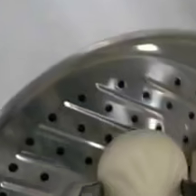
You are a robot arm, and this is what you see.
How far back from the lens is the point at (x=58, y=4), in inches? around 15.7 in
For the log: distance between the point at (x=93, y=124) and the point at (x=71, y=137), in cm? around 2.1 cm
